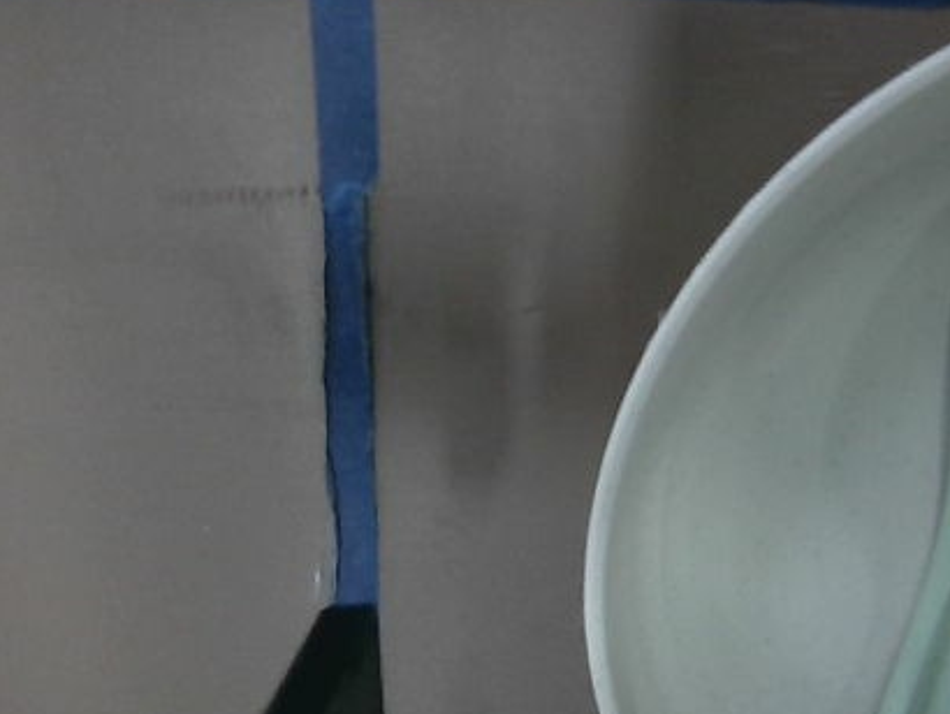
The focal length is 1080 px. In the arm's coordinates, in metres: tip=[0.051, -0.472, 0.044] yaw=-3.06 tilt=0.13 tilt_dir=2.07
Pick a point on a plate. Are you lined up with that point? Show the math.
Plate: pixel (765, 494)
Where the gripper would land: (656, 502)
Offset right in the picture ≈ 0.021 m
Offset up in the picture ≈ 0.000 m
Picture right, in the arm's axes = (cos(yaw), sin(yaw)) = (cos(-3.06), sin(-3.06)) = (-0.997, -0.082)
Picture up, in the arm's axes = (-sin(yaw), cos(yaw)) = (0.082, -0.997)
Move = offset right × picture right + offset up × picture up = 0.021 × (-0.997, -0.082) + 0.000 × (0.082, -0.997) = (-0.021, -0.002) m
Goal = tip + move = (0.051, -0.472) + (-0.021, -0.002) = (0.030, -0.474) m
Distance to move = √((-0.021)² + (-0.002)²) = 0.021 m
Lined up (within 0.02 m)? 0.021 ≥ 0.02, so no
